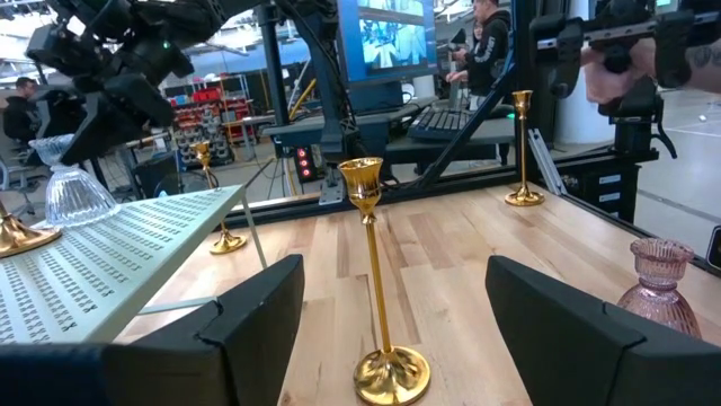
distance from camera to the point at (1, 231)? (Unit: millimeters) 287 mm or so.
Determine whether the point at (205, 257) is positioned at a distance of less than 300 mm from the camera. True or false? False.
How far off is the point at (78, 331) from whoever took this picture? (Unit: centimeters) Close to 16 cm.
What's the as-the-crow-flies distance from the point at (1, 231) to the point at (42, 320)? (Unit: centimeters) Approximately 17 cm.
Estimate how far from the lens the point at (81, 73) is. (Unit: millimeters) The point at (81, 73) sits about 354 mm away.
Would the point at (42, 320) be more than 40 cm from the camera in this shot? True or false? False.
